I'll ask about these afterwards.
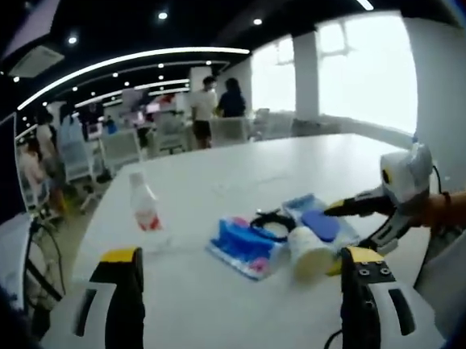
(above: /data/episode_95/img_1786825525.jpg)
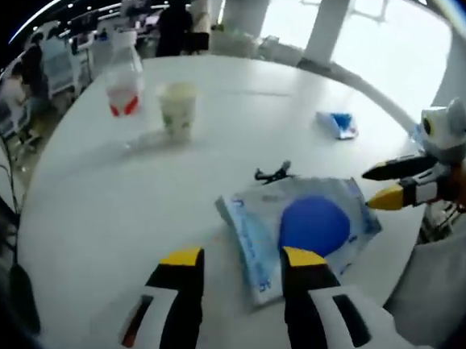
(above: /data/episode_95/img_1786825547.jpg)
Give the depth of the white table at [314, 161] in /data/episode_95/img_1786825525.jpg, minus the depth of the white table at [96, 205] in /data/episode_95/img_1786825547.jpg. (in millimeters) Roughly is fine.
617 mm.

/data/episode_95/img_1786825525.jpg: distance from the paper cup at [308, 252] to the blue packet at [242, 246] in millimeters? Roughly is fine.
124 mm.

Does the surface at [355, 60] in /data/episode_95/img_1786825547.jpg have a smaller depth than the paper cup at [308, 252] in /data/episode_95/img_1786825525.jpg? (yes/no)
No.

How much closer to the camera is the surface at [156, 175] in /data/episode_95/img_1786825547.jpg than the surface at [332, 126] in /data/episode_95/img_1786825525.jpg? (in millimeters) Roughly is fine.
2022 mm.

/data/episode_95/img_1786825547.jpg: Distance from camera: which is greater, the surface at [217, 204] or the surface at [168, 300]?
The surface at [217, 204].

